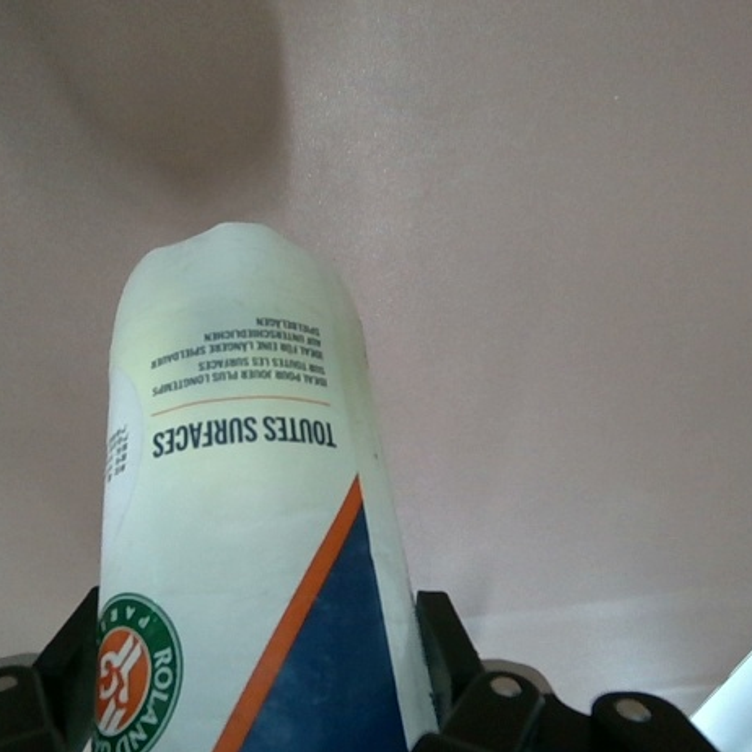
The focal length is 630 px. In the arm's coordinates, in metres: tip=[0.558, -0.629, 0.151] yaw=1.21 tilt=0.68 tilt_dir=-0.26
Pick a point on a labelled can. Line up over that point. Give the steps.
Labelled can: pixel (262, 658)
Where the gripper would land: (251, 292)
Offset right in the picture ≈ 0.000 m
Offset up in the picture ≈ 0.050 m, ignoring height (the point only appears below the landing spot because of the viewpoint)
Picture right, in the arm's axes = (cos(yaw), sin(yaw)) = (cos(1.21), sin(1.21)) = (0.353, 0.936)
Picture up, in the arm's axes = (-sin(yaw), cos(yaw)) = (-0.936, 0.353)
Move = offset right × picture right + offset up × picture up = 0.000 × (0.353, 0.936) + 0.050 × (-0.936, 0.353) = (-0.047, 0.018) m
New position = tip + move = (0.558, -0.629) + (-0.047, 0.018) = (0.511, -0.611) m
Length of the move = √((-0.047)² + 0.018²) = 0.050 m
Lined up already (within 0.02 m)? 0.050 ≥ 0.02, so no
